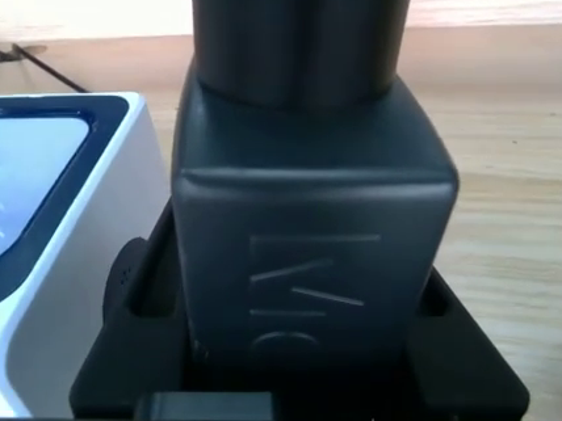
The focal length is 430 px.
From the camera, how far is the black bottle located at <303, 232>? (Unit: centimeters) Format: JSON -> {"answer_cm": 5.9}
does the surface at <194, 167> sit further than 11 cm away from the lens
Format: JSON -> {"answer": false}
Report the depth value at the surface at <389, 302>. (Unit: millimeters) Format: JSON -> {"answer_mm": 68}
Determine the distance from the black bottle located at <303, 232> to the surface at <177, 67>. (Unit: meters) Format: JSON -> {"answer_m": 0.346}
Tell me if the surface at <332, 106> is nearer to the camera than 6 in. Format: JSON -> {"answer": true}
